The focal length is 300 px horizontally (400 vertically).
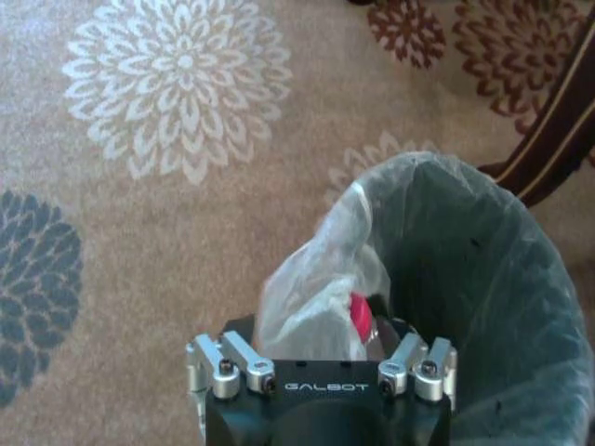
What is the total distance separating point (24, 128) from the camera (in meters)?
0.52

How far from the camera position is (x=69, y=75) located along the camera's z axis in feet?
1.88

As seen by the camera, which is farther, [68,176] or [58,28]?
[58,28]

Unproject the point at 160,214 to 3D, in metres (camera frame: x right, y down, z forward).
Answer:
(-0.233, -0.014, 0.499)

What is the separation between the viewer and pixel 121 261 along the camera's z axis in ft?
1.51

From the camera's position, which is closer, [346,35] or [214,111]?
[214,111]

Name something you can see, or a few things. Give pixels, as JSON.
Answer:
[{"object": "trash bin", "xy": [483, 306]}, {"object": "red cap", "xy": [360, 313]}]

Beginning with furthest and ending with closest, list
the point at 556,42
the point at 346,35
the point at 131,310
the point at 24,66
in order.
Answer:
the point at 556,42 → the point at 346,35 → the point at 24,66 → the point at 131,310

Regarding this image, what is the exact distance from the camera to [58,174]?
494 millimetres

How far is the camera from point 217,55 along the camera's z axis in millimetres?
639

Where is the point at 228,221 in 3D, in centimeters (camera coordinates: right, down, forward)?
(-12.3, -0.5, 51.1)

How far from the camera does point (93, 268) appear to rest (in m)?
0.45

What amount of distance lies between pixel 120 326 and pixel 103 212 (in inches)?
5.87

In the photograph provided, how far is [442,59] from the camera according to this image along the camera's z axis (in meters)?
0.76

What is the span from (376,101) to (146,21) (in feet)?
1.69

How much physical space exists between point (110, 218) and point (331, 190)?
0.37 meters

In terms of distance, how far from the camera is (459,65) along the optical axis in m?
0.76

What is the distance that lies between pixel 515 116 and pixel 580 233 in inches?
9.83
